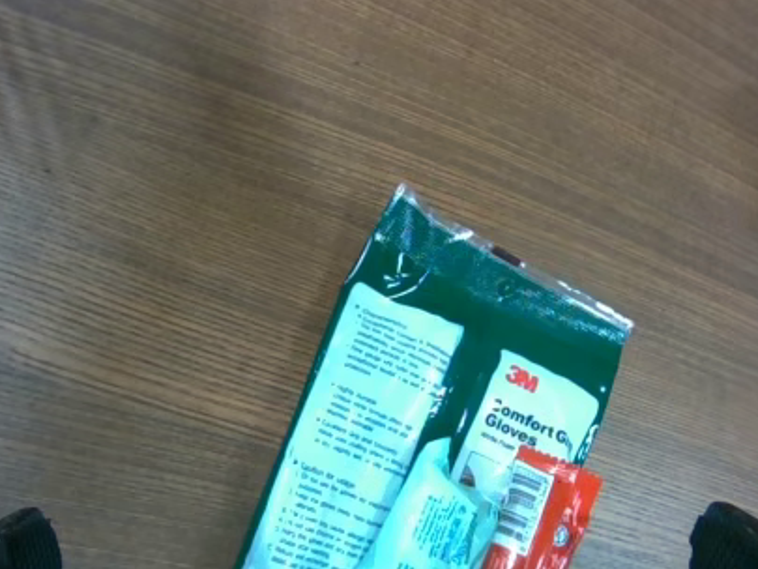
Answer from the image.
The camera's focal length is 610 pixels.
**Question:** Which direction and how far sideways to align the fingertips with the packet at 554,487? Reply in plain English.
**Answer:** The side-to-side move that centers the gripper on the packet at 554,487 is 7.0cm right.

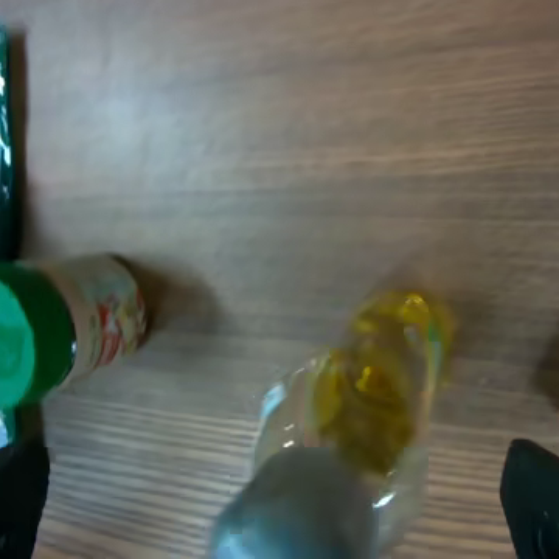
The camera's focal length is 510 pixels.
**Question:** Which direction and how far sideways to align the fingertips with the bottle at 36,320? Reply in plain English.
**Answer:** The side-to-side move that centers the gripper on the bottle at 36,320 is 10.4cm left.

